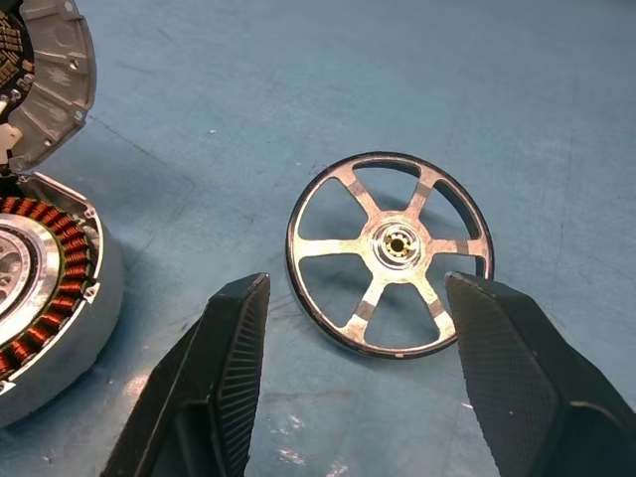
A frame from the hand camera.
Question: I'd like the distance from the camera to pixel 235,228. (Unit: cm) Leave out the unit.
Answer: 19.4

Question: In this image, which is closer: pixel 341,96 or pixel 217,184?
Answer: pixel 217,184

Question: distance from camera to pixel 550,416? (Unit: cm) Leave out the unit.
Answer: 6.2

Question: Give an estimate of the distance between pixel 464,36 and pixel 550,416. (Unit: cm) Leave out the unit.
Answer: 31.7

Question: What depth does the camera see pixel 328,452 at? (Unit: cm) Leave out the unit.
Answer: 14.5

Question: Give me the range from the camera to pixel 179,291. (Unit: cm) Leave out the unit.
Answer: 17.4

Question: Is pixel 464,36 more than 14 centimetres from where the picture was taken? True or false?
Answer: True

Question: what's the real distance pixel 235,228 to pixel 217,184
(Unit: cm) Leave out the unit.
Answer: 3.0

